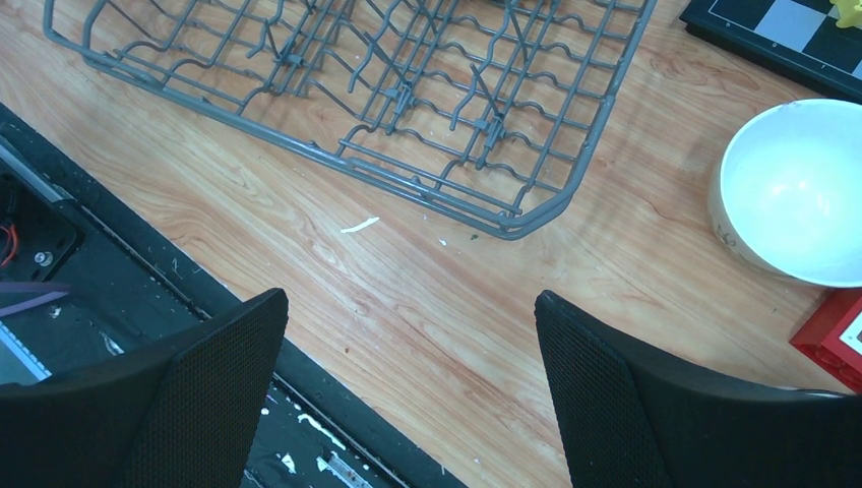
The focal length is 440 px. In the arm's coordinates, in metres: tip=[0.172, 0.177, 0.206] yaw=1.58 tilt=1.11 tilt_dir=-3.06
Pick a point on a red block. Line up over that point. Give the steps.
Red block: at (827, 340)
Spot straight below the gripper: (458, 327)
Error right in the image ≈ 0.233 m
Error up in the image ≈ -0.011 m
Image right, in the arm's axes = (cos(yaw), sin(yaw)) = (cos(1.58), sin(1.58)) = (-0.009, 1.000)
Image up, in the arm's axes = (-sin(yaw), cos(yaw)) = (-1.000, -0.009)
Move = error right · image right + error up · image up = 0.233 · (-0.009, 1.000) + (-0.011) · (-1.000, -0.009) = (0.009, 0.233) m
Target = tip + move = (0.172, 0.177) + (0.009, 0.233) = (0.181, 0.410) m
Distance to move = √(0.009² + 0.233²) = 0.233 m
Lined up before the move (within 0.02 m)? 0.233 ≥ 0.02, so no
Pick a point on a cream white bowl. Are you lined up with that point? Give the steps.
Cream white bowl: at (785, 185)
Spot straight below the gripper: (458, 327)
Error right in the image ≈ 0.239 m
Error up in the image ≈ 0.097 m
Image right, in the arm's axes = (cos(yaw), sin(yaw)) = (cos(1.58), sin(1.58)) = (-0.009, 1.000)
Image up, in the arm's axes = (-sin(yaw), cos(yaw)) = (-1.000, -0.009)
Move = error right · image right + error up · image up = 0.239 · (-0.009, 1.000) + 0.097 · (-1.000, -0.009) = (-0.099, 0.238) m
Target = tip + move = (0.172, 0.177) + (-0.099, 0.238) = (0.073, 0.415) m
Distance to move = √((-0.099)² + 0.238²) = 0.258 m
Lined up (within 0.02 m)? 0.258 ≥ 0.02, so no
